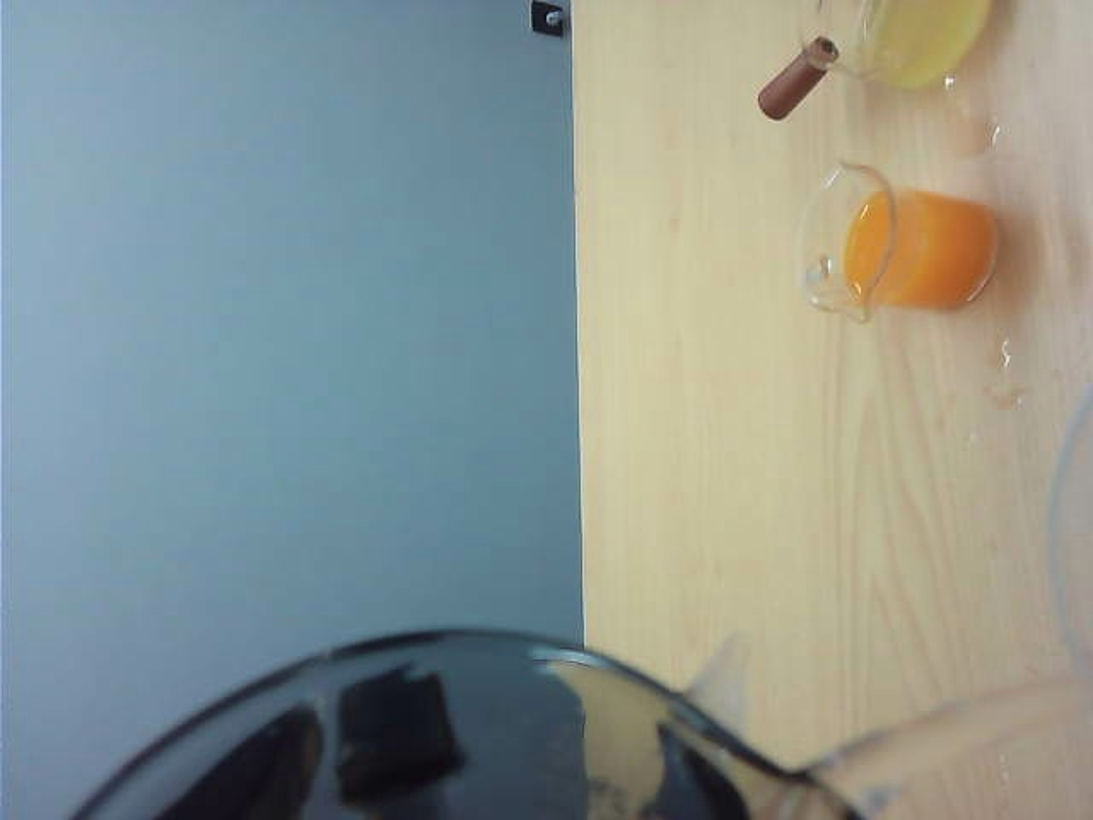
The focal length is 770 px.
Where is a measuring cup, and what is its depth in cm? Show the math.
Location: (878, 243)
Endpoints: (877, 304), (915, 189)
Size in the image = sqrt((915 - 877)^2 + (304 - 189)^2) = 121 px
True size ≈ 4.8 cm
Depth = focal length * true size / size in the image = 770 * 4.8 / 121 = 30.5 cm
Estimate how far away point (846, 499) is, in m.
0.401
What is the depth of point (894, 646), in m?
0.366
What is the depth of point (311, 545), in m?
1.383
